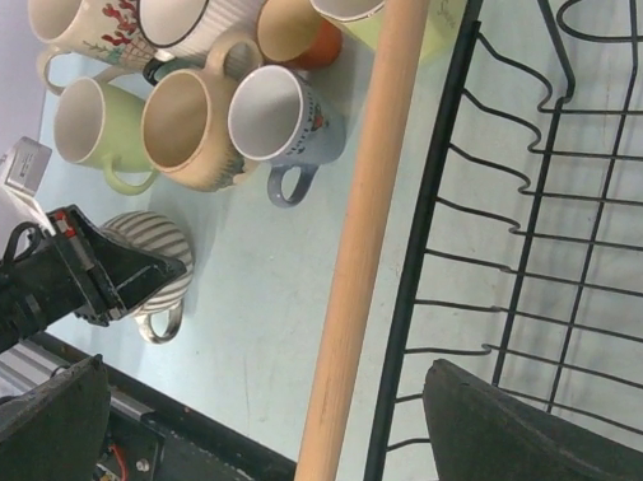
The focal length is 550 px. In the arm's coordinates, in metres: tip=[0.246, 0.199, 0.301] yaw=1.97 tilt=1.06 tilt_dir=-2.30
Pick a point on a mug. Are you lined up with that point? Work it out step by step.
Mug: at (287, 126)
Spot straight below the gripper: (519, 336)
Error right in the image ≈ -0.149 m
Error up in the image ≈ 0.157 m
Image right, in the arm's axes = (cos(yaw), sin(yaw)) = (cos(1.97), sin(1.97)) = (-0.389, 0.921)
Image up, in the arm's axes = (-sin(yaw), cos(yaw)) = (-0.921, -0.389)
Move = error right × image right + error up × image up = -0.149 × (-0.389, 0.921) + 0.157 × (-0.921, -0.389) = (-0.087, -0.198) m
New position = tip + move = (0.246, 0.199) + (-0.087, -0.198) = (0.159, 0.001) m
Distance to move = √((-0.087)² + (-0.198)²) = 0.216 m
Lined up (within 0.02 m)? 0.216 ≥ 0.02, so no
